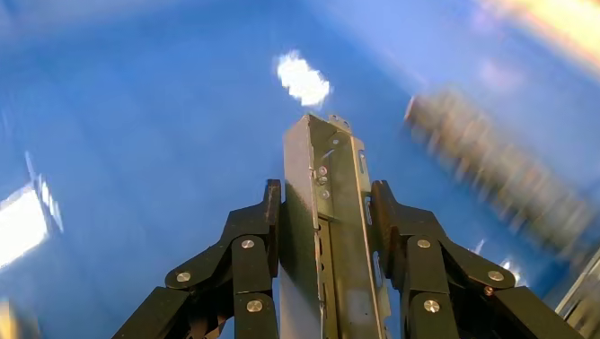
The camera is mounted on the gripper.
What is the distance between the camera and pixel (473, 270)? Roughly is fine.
4 inches
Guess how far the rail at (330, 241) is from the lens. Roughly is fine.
6 inches
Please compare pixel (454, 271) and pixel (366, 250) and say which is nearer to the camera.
Pixel (454, 271)
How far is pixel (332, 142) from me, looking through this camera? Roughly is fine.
7 inches
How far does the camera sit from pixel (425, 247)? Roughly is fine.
4 inches
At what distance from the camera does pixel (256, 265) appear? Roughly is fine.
4 inches
